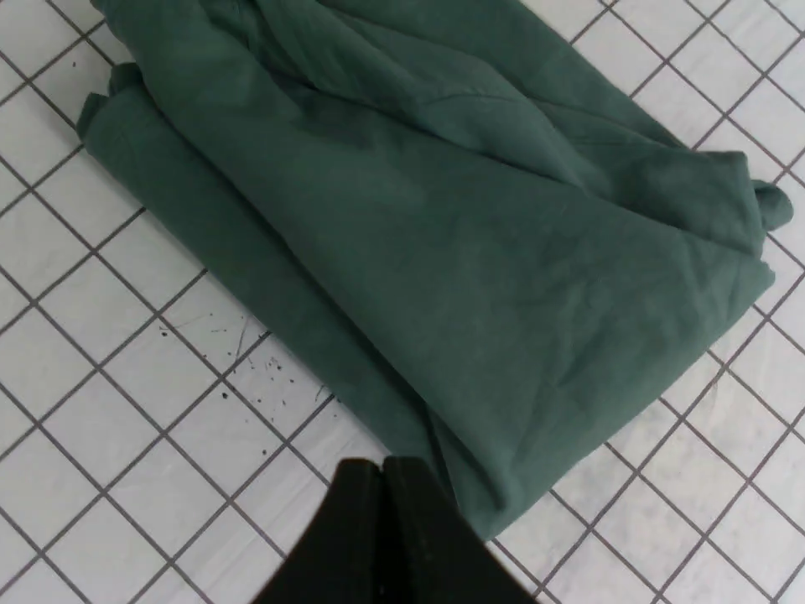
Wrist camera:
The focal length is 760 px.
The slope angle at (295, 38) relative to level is 21°.
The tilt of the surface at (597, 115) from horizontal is 4°.
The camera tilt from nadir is 15°.
